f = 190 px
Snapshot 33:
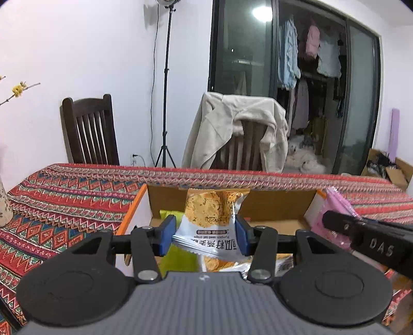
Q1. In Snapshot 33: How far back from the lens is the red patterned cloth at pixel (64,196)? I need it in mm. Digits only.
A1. 376

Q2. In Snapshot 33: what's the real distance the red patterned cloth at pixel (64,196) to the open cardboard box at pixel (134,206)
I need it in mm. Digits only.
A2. 270

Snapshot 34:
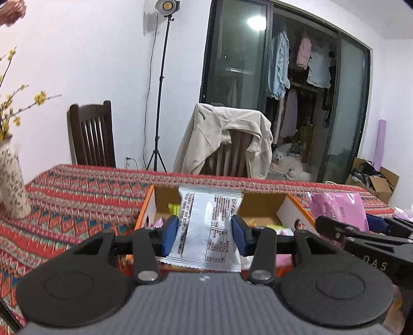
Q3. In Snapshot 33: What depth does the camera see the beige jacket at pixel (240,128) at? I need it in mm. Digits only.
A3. 1079

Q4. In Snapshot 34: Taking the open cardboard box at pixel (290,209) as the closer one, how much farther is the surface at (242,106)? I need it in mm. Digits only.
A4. 1640

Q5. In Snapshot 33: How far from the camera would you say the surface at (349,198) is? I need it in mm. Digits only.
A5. 447

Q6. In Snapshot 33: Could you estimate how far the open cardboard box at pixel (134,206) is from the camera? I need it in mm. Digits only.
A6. 256

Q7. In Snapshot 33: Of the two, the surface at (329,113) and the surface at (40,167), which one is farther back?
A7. surface at (329,113)

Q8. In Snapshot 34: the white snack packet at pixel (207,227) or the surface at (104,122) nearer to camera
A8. white snack packet at pixel (207,227)

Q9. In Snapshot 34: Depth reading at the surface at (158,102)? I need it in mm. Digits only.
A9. 1691

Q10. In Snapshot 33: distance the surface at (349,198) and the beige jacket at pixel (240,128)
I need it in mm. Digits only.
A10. 743

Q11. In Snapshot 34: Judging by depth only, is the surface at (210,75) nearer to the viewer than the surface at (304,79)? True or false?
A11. true

